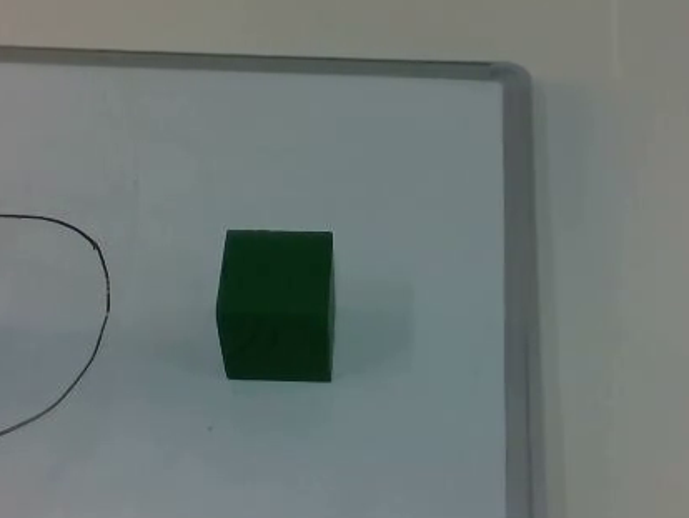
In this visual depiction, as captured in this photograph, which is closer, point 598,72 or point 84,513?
point 84,513

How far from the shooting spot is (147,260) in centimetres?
52.1

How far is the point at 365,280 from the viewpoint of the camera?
50.6 centimetres

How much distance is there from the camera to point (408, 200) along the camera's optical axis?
0.55m

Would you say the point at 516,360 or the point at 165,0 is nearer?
the point at 516,360

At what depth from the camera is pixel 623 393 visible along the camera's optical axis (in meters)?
0.46

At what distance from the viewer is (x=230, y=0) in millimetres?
687

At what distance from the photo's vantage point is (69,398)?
0.46m

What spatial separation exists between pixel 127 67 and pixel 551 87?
257mm

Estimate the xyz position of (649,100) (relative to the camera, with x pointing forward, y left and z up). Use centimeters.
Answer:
(60.0, -17.6, 9.1)

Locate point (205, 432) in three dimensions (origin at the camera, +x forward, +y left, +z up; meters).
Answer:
(0.447, 0.062, -0.077)

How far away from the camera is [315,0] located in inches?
26.88

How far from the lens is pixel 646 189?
1.803 feet

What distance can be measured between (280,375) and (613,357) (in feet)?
0.51

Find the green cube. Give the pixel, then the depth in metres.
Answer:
(278,305), 0.428 metres

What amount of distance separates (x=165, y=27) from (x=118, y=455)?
0.33 m

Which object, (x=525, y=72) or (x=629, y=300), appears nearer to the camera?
(x=629, y=300)

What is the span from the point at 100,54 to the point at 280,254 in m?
0.26
